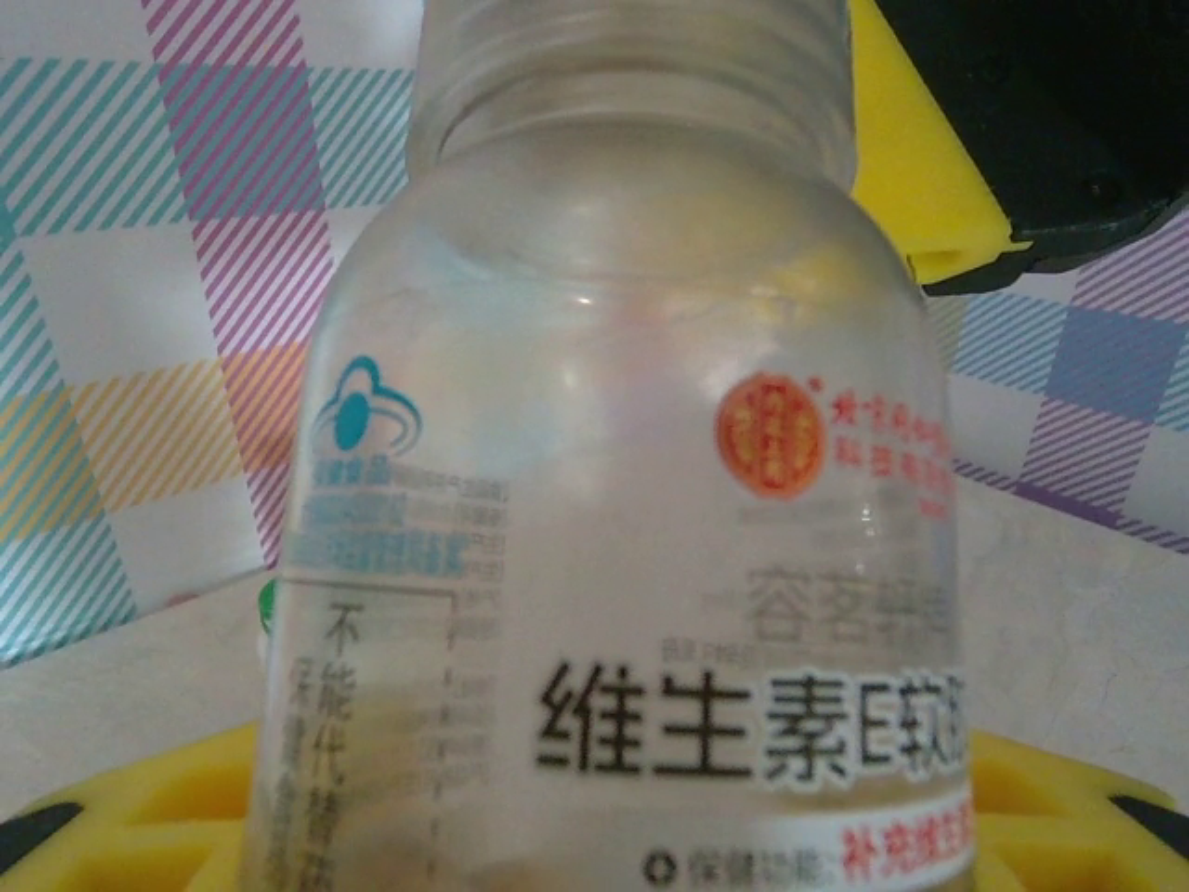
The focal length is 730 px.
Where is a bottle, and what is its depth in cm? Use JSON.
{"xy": [617, 623], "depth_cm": 4.8}
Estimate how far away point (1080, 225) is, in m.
0.112
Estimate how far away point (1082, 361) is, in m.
0.648
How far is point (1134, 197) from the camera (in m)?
0.111
